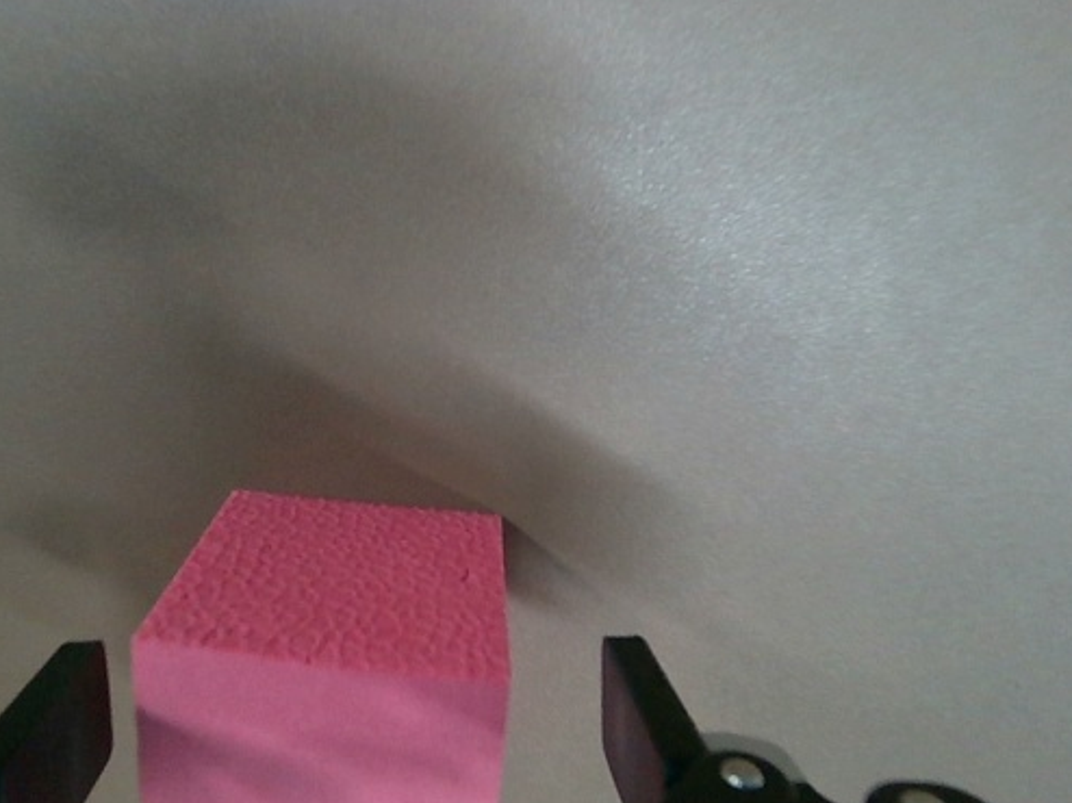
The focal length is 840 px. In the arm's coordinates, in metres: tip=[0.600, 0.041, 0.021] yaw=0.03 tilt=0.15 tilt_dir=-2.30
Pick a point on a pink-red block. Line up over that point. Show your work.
Pink-red block: at (330, 667)
Where the gripper would land: (357, 650)
Error right in the picture: about 0.003 m
Error up in the picture: about 0.022 m (measured in the arm's xy plane; from this camera angle, the point appears below the landing spot)
Picture right, in the arm's axes = (cos(yaw), sin(yaw)) = (cos(0.03), sin(0.03)) = (1.000, 0.030)
Picture up, in the arm's axes = (-sin(yaw), cos(yaw)) = (-0.030, 1.000)
Move = error right * picture right + error up * picture up = 0.003 * (1.000, 0.030) + 0.022 * (-0.030, 1.000) = (0.002, 0.022) m
Target = tip + move = (0.600, 0.041) + (0.002, 0.022) = (0.602, 0.063) m
Length of the move = sqrt(0.002^2 + 0.022^2) = 0.022 m
Already lined up (within 0.02 m)? 0.022 >= 0.02, so no
